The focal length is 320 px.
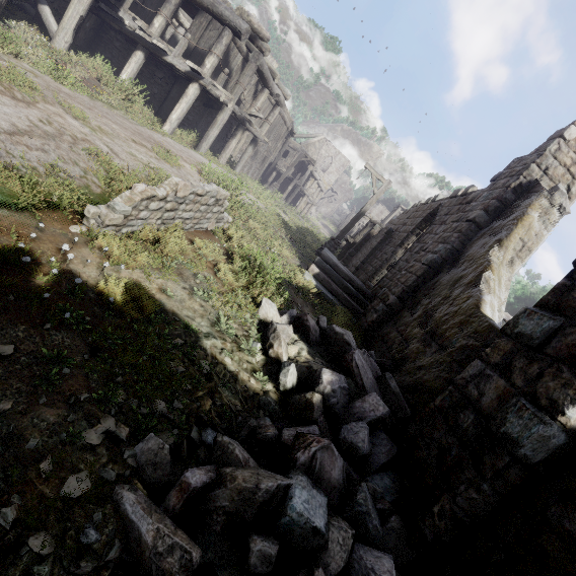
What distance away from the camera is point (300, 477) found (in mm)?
2632

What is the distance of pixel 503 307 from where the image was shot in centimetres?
574

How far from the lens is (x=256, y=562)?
2133 millimetres

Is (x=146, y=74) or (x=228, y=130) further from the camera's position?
(x=228, y=130)

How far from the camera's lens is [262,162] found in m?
27.6

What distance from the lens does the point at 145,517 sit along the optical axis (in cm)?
208

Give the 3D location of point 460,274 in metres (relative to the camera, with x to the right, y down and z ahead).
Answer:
(3.64, -0.30, 6.70)

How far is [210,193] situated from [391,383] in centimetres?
438

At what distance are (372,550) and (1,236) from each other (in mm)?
4220

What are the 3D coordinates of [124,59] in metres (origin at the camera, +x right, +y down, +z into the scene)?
(-7.18, -10.08, 14.15)

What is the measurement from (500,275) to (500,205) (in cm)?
231

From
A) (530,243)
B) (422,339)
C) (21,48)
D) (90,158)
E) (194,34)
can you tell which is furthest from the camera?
(194,34)

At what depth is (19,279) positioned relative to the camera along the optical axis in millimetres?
2859

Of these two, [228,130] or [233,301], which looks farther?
[228,130]

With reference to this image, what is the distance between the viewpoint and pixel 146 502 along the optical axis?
2.20 metres

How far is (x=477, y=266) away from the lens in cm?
636

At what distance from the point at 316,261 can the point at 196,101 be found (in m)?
10.7

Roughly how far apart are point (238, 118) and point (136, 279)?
13.8m

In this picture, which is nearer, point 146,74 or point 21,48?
point 21,48

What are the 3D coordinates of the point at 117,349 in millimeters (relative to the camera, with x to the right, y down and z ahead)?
(-1550, 552, 3030)

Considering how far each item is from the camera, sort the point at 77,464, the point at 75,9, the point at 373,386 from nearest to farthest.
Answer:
1. the point at 77,464
2. the point at 373,386
3. the point at 75,9

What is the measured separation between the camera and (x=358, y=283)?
11.3 meters

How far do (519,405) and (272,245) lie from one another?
7.43 meters
